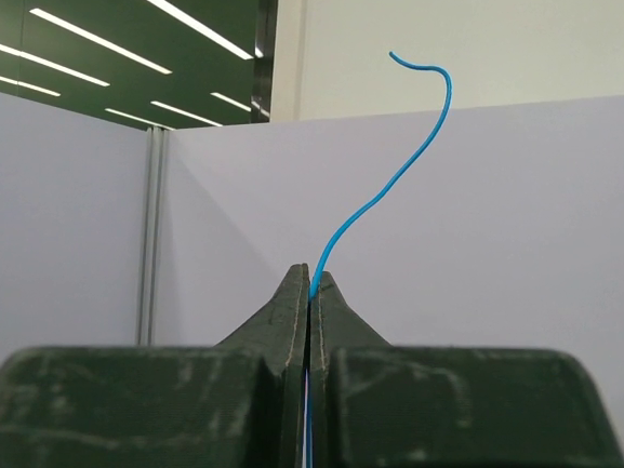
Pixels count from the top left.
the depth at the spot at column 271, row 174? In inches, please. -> 31.6 inches
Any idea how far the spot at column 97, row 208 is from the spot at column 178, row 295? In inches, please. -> 9.3 inches
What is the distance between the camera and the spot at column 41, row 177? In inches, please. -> 29.0 inches
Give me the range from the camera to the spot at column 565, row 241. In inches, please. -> 21.8 inches
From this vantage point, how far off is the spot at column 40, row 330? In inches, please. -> 29.2 inches
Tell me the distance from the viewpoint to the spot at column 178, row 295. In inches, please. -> 35.2 inches
